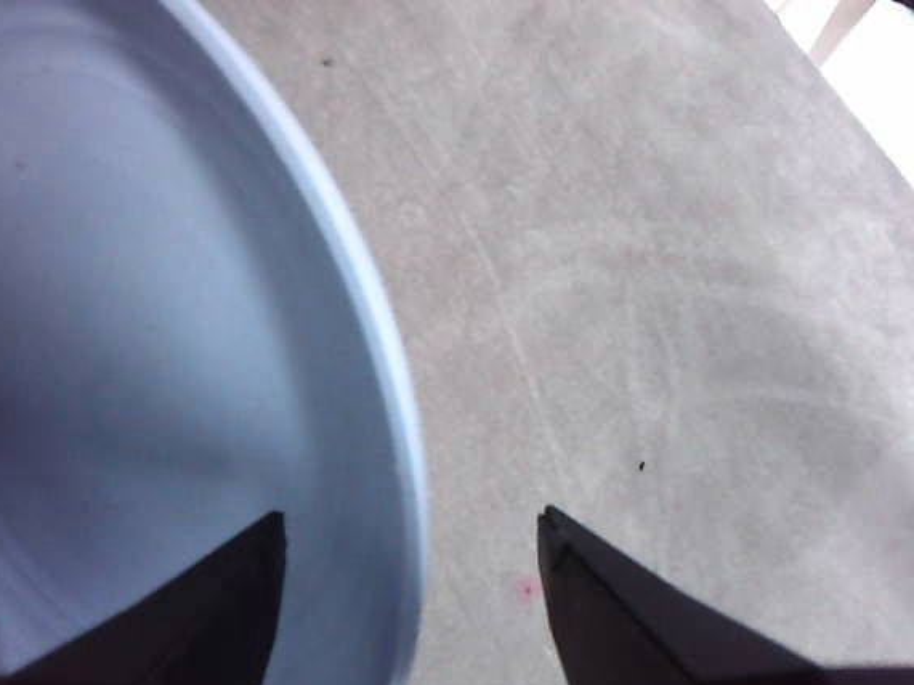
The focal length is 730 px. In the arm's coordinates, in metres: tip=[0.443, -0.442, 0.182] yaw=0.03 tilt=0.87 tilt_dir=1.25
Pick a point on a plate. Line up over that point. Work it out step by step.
Plate: pixel (97, 369)
Where the gripper would land: (369, 587)
Offset right in the picture ≈ -0.059 m
Offset up in the picture ≈ 0.049 m
Picture right, in the arm's axes = (cos(yaw), sin(yaw)) = (cos(0.03), sin(0.03)) = (1.000, 0.030)
Picture up, in the arm's axes = (-sin(yaw), cos(yaw)) = (-0.030, 1.000)
Move = offset right · picture right + offset up · picture up = -0.059 · (1.000, 0.030) + 0.049 · (-0.030, 1.000) = (-0.060, 0.047) m
Target = tip + move = (0.443, -0.442) + (-0.060, 0.047) = (0.383, -0.395) m
Distance to move = √((-0.060)² + 0.047²) = 0.076 m
Already lined up (within 0.02 m)? 0.076 ≥ 0.02, so no
